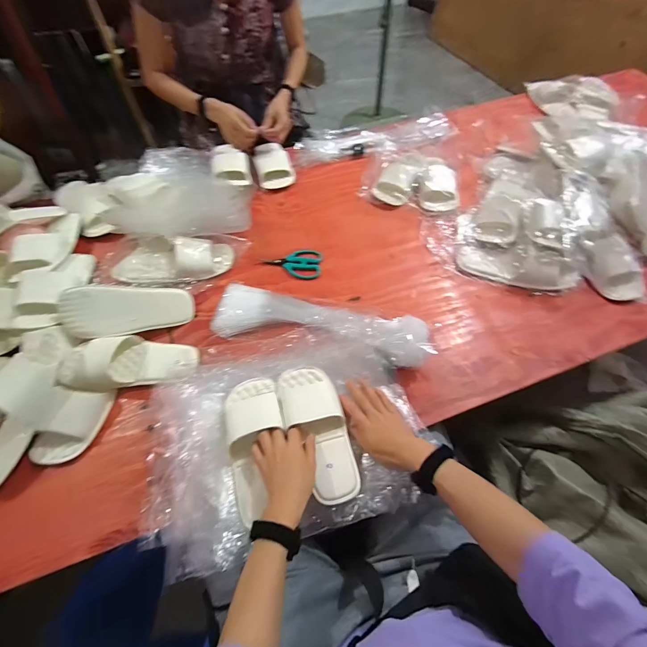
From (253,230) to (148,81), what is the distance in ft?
1.85

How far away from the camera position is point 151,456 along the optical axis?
1.784 ft

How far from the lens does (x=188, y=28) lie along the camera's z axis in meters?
0.87

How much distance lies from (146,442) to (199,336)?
0.700 ft

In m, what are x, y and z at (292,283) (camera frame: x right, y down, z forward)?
(-0.069, -0.089, 0.737)

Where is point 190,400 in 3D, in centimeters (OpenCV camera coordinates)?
(-22.2, 12.9, 55.4)

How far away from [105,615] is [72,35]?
2824 mm

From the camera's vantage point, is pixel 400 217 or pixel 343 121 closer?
pixel 400 217

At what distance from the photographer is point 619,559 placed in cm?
59.1

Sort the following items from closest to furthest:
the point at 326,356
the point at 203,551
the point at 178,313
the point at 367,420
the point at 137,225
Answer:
the point at 203,551 → the point at 367,420 → the point at 326,356 → the point at 178,313 → the point at 137,225

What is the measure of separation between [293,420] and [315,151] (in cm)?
79.9

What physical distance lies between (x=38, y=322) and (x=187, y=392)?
361mm

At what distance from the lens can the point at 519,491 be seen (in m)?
0.70

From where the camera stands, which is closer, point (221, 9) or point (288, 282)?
point (288, 282)

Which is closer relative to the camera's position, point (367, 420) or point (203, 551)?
point (203, 551)

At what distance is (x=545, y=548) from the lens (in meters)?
0.33

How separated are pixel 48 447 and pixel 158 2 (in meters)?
1.04

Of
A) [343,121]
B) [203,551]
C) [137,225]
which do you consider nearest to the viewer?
[203,551]

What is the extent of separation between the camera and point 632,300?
718mm

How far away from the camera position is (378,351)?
621 mm

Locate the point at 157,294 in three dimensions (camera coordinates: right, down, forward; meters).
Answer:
(-0.337, -0.059, 0.673)

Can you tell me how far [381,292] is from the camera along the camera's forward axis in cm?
72.3

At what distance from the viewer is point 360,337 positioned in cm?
62.4
